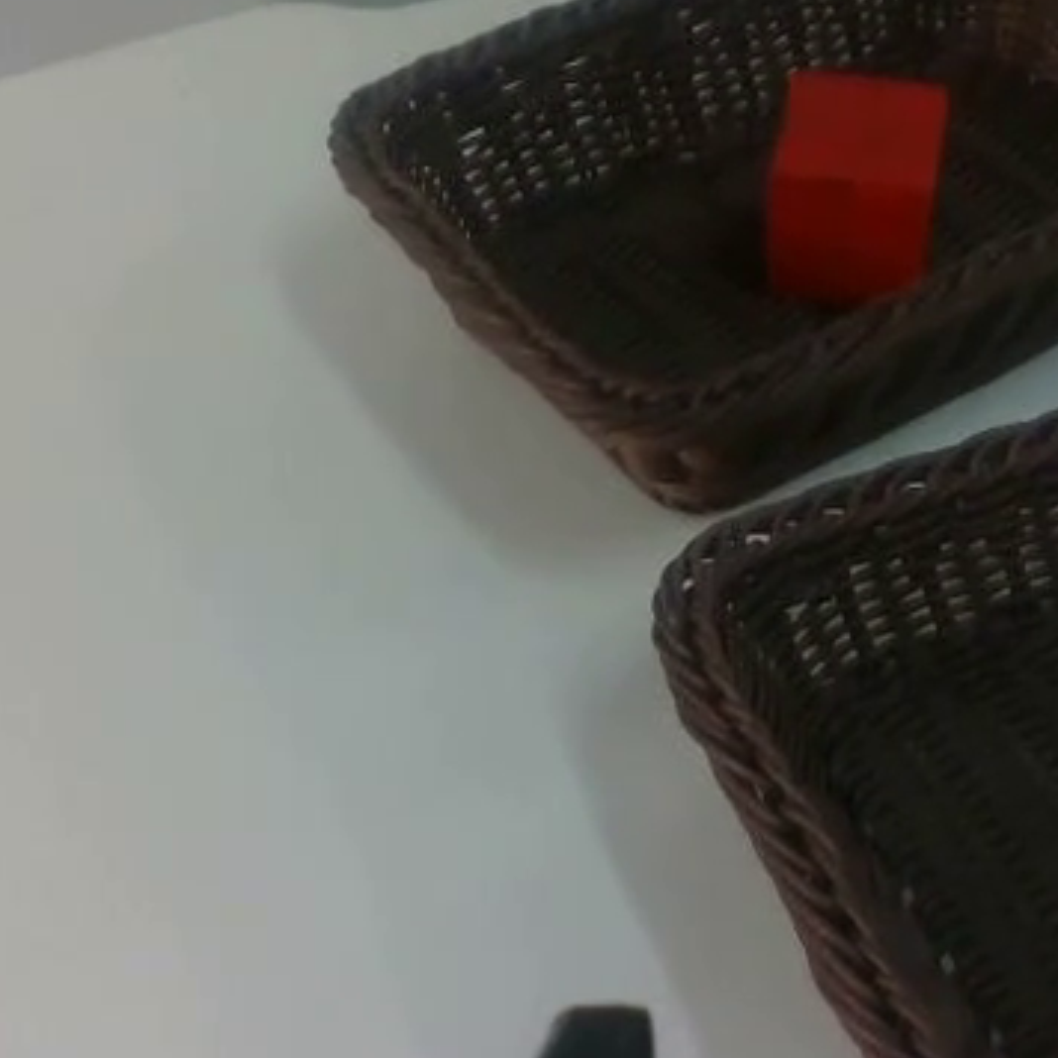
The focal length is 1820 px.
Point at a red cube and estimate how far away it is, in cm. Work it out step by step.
Position in the image: (857, 150)
Endpoints: (770, 178), (934, 201)
Size in the image = √((934 − 770)² + (201 − 178)²) = 166 px
Physical size ≈ 4.9 cm
Distance = focal length × physical size ÷ size in the image = 1820 × 4.9 ÷ 166 = 53.7 cm
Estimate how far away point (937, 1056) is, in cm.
36.0
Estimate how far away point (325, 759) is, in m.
0.49
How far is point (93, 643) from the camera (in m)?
0.52
